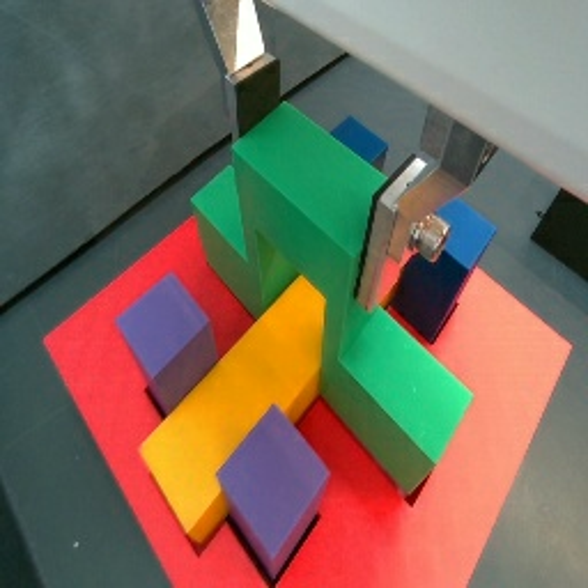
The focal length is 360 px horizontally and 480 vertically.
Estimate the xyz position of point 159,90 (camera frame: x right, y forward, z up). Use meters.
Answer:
(-0.120, 0.336, 0.145)

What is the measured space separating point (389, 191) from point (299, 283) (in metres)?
0.100

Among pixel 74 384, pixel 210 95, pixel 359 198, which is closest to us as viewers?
pixel 359 198

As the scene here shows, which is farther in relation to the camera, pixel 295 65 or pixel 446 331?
pixel 295 65

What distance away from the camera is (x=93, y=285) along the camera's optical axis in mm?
299

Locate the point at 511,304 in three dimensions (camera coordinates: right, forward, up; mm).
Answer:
(147, 233, -4)

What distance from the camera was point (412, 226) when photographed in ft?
0.335

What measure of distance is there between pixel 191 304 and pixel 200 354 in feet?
0.060

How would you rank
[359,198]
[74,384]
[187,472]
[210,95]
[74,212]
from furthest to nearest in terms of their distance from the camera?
[210,95]
[74,212]
[74,384]
[187,472]
[359,198]

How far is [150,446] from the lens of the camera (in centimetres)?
16.0

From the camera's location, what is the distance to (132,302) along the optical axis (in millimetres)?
227

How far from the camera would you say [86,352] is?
21.1cm

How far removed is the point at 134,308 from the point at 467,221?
16.9cm

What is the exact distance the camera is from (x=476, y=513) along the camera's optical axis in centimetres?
17.7

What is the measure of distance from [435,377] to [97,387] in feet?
0.584

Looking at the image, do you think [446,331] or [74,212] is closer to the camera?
[446,331]

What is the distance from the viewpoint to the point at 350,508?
177 mm

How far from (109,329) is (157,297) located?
0.246 feet

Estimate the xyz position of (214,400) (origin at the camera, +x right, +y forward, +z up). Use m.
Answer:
(-0.034, 0.169, -0.037)

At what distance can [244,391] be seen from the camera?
6.77 inches

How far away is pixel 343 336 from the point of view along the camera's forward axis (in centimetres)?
14.9

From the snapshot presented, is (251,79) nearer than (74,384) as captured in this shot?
Yes

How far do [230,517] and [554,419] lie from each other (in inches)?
9.11
